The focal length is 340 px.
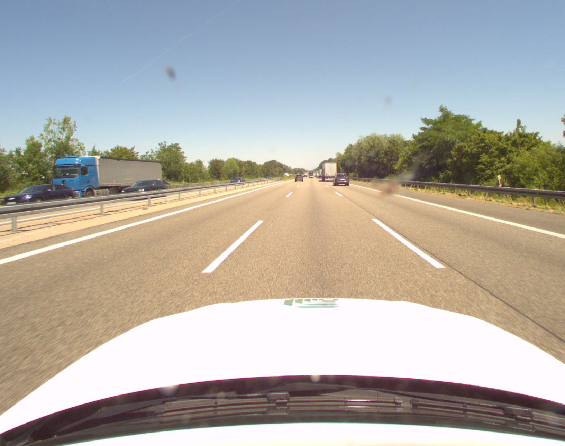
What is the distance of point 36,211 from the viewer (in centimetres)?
1048

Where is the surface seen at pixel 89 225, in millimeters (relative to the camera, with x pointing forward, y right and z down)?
(11144, -6013, 1)

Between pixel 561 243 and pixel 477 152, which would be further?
pixel 477 152

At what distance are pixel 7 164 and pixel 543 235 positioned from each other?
4603cm

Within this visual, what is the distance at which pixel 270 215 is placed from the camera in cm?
1249

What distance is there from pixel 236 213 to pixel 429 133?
27433 mm

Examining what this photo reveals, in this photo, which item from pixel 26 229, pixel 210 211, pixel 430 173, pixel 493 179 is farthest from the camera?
pixel 430 173

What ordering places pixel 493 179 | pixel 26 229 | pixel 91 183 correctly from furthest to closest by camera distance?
pixel 91 183 > pixel 493 179 > pixel 26 229

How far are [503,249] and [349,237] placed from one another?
3219 millimetres

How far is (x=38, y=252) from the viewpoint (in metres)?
7.28

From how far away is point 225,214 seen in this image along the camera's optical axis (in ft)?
44.0

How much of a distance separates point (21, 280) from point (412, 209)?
12.4 metres

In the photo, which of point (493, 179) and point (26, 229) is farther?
point (493, 179)

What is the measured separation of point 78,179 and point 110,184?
348 cm

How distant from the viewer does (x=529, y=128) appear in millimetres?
23732

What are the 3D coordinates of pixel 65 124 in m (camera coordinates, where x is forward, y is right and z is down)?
(46.20, -29.21, -13.25)

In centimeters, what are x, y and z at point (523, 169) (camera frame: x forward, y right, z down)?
(1940, 1492, -321)

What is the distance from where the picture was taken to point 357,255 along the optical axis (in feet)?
20.8

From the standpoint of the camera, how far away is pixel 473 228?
28.9ft

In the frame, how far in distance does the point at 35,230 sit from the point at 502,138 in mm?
28631

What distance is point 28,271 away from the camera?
5.97m

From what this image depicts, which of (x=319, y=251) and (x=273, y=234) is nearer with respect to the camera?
(x=319, y=251)

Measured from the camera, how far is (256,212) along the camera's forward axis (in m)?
13.7
